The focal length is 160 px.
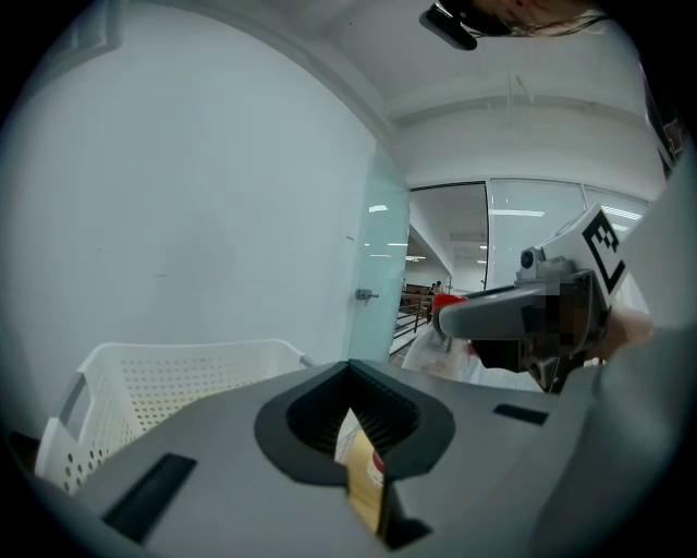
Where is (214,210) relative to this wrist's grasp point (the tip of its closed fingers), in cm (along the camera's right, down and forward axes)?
(-57.1, -33.9, 43.5)

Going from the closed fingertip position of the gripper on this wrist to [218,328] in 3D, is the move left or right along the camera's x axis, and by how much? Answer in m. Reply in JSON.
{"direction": "left", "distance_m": 0.591}

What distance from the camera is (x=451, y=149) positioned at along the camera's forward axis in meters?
1.553

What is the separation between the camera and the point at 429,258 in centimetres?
412.9

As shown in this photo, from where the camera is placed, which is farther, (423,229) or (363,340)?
(423,229)

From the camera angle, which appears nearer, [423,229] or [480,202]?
[480,202]

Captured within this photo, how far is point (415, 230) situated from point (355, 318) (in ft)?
6.976

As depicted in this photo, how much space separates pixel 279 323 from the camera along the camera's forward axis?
0.854m

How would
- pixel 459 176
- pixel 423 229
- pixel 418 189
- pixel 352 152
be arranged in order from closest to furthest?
1. pixel 352 152
2. pixel 459 176
3. pixel 418 189
4. pixel 423 229

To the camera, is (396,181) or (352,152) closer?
(352,152)

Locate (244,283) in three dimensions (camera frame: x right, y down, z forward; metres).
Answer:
(-0.486, 0.022, 0.693)

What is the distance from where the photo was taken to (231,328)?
0.655 m

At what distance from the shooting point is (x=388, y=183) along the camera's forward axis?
4.772ft

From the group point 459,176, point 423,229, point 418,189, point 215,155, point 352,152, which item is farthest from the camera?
point 423,229

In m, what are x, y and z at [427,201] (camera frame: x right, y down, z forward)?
(1.201, -1.194, 2.234)

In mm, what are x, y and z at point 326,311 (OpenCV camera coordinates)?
(-157, 223, 1125)

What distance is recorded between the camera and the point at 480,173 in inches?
54.24

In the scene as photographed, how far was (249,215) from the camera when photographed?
0.667 m

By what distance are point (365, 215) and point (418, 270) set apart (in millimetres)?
3522

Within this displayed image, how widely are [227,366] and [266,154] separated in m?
0.914

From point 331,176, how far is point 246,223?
66.0cm

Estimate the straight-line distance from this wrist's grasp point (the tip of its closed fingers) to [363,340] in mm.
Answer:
1349

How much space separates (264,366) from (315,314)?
742 mm

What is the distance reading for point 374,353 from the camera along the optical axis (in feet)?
5.106

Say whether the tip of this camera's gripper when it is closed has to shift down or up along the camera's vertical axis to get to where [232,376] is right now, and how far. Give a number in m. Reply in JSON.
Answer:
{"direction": "down", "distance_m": 0.143}

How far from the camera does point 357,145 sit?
3.791 ft

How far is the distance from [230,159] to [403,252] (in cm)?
175.1
